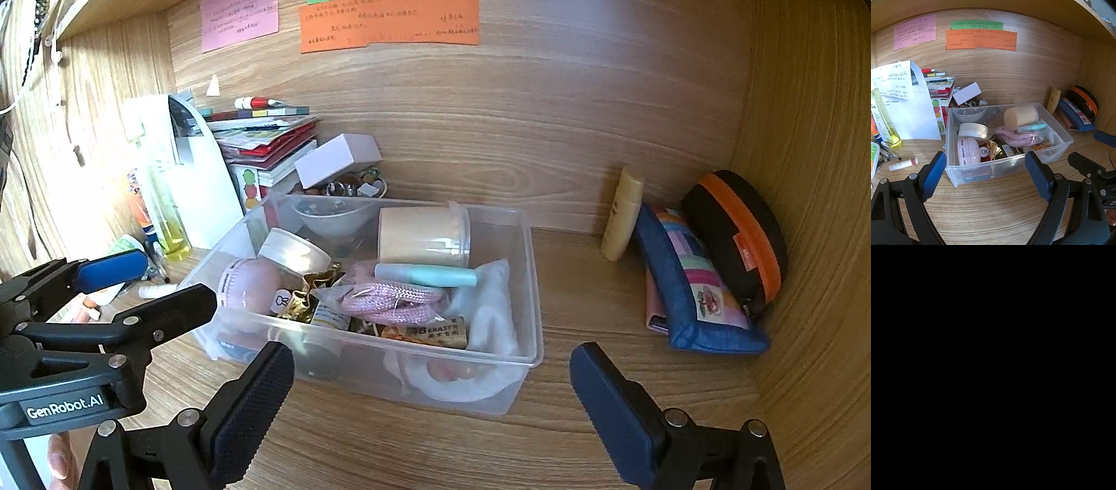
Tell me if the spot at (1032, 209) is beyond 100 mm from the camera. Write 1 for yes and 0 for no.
1
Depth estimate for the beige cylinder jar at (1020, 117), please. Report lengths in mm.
243
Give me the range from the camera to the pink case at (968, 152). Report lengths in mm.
190
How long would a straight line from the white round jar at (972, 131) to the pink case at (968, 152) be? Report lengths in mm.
48
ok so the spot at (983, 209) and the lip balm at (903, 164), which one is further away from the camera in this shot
lip balm at (903, 164)
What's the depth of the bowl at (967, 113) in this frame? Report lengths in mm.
285
